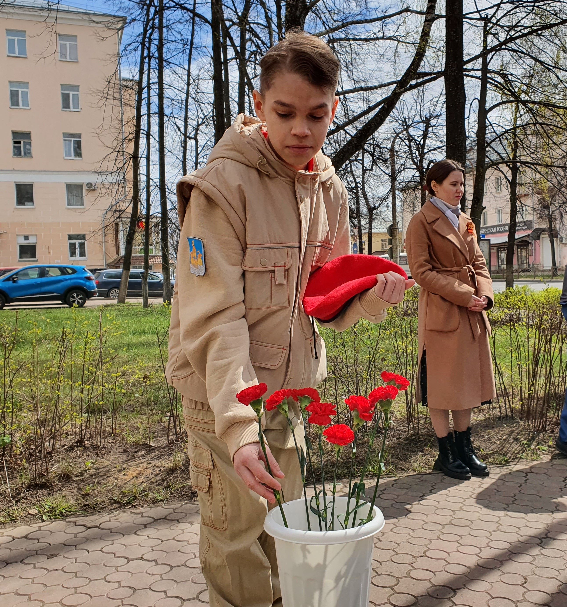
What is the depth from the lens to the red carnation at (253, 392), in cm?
136.7
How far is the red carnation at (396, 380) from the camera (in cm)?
155.5
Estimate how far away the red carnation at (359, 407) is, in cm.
139.1
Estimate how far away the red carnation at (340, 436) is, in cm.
129.9
